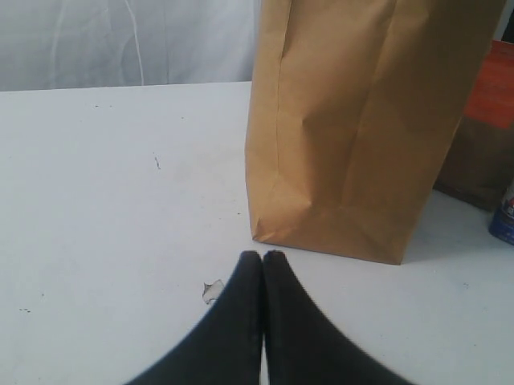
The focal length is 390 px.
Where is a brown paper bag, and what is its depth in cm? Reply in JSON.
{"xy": [363, 82], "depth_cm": 27.1}
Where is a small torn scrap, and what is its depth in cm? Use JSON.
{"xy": [207, 294], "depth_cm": 32.6}
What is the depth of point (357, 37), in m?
0.257
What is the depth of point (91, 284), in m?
0.326
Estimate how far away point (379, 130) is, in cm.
29.2
